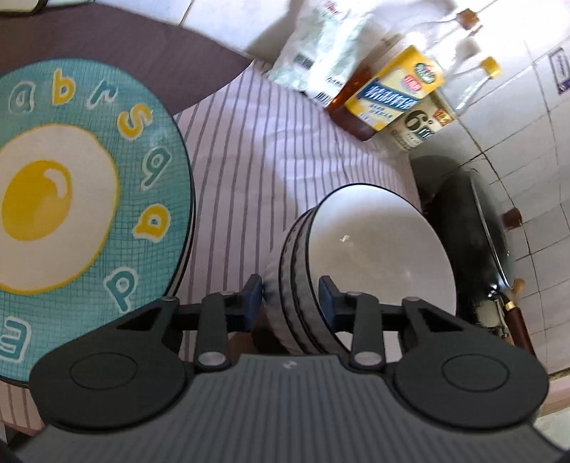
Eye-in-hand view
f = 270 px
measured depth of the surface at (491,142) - 16.9 in
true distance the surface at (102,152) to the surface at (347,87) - 12.2 in
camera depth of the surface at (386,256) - 7.2 in
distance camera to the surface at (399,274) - 7.0 in
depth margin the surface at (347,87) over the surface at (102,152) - 7.5 in
